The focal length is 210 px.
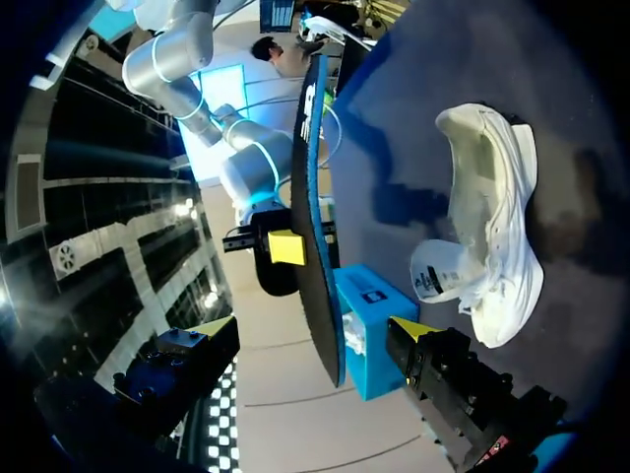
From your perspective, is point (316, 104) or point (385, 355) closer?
point (316, 104)

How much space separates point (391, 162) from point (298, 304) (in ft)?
8.08

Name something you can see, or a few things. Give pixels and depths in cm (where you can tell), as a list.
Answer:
- shoe (492,227)
- insole (313,198): 11.2 cm

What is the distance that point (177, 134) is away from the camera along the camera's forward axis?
5372 mm

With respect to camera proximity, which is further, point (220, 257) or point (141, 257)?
point (141, 257)

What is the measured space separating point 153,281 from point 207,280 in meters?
2.91

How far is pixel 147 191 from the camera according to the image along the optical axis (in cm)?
426.1

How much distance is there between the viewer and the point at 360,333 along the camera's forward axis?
612mm

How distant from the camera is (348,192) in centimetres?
77.0

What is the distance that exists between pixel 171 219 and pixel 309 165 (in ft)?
22.73

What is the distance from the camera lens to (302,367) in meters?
2.02

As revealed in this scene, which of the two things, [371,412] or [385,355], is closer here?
[385,355]

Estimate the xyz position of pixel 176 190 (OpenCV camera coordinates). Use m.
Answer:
(-4.472, -1.658, 5.628)

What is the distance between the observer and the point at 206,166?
1.71 meters

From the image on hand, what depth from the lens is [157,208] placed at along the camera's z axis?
4.77 m

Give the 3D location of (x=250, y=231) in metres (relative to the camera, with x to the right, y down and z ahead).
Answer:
(-0.072, -0.012, 0.231)

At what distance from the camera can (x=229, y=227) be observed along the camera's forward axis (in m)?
2.31

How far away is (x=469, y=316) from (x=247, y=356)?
2.51 m
